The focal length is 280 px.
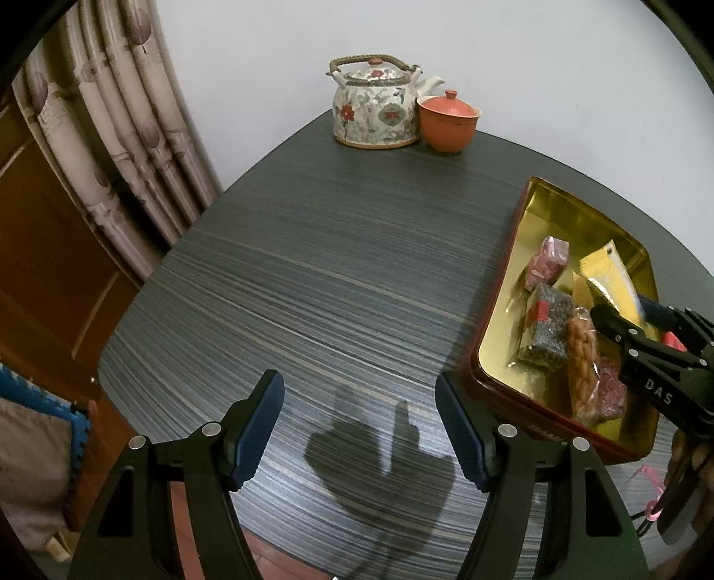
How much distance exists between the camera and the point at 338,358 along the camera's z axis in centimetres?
18.8

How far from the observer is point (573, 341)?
0.14m

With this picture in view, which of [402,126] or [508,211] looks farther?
[402,126]

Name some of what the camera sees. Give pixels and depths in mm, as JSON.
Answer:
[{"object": "dark packet", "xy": [547, 327], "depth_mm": 160}, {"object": "flowery teapot", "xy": [374, 111], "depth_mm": 288}, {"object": "dark table", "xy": [312, 267], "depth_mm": 232}, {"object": "pink packet", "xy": [547, 263], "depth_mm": 175}, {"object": "lid", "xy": [450, 105], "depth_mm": 271}]

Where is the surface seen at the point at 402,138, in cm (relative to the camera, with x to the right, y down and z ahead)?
(6.0, -22.1, 32.4)

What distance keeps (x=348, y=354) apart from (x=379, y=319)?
0.04 m

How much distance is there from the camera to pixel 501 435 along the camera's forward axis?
0.07m

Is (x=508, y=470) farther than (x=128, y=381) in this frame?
No

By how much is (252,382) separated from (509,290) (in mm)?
218

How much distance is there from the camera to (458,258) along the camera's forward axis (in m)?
0.23

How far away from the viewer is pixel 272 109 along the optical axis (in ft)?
1.63

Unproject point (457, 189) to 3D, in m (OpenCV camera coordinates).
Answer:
(0.115, -0.128, 0.284)

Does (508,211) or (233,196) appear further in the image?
(233,196)

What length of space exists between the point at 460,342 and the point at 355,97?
12.38 inches

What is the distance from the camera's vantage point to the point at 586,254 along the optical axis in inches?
8.88

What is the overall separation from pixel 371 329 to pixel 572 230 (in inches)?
10.16

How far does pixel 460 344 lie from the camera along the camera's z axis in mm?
189

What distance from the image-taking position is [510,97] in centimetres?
29.7
